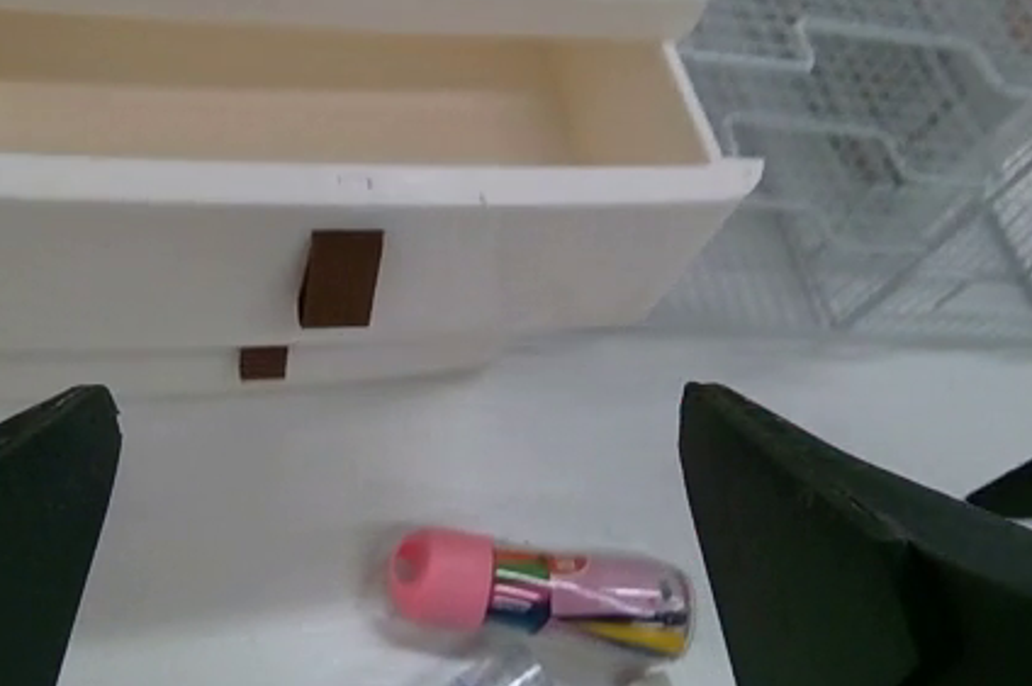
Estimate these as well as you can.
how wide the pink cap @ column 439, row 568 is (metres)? 0.046 m
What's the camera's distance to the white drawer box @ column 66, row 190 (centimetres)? 22.4 cm
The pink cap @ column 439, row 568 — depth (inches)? 15.9 in
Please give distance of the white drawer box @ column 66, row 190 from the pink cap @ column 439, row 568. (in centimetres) 24.5 cm
